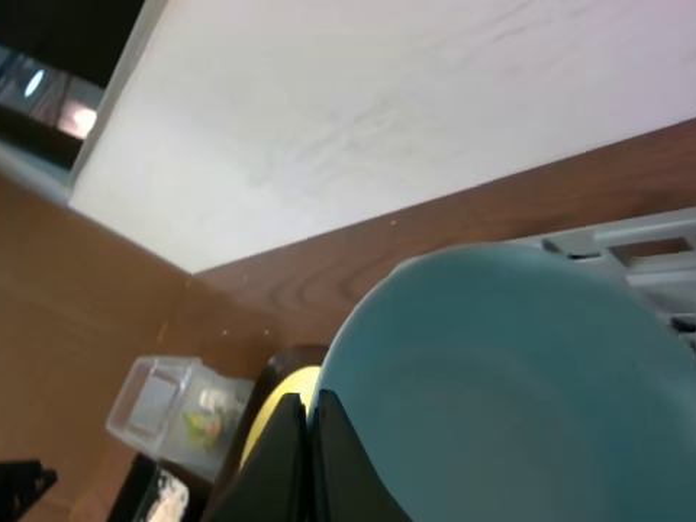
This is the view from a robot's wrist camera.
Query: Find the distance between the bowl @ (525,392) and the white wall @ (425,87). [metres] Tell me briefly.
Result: It's about 0.348 m.
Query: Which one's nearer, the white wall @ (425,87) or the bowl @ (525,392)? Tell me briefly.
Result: The bowl, it seems.
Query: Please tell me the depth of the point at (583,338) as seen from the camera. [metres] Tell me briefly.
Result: 0.136 m from the camera.
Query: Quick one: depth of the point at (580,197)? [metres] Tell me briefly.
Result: The camera is 0.409 m from the point at (580,197).
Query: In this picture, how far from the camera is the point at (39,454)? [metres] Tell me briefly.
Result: The camera is 0.978 m from the point at (39,454).
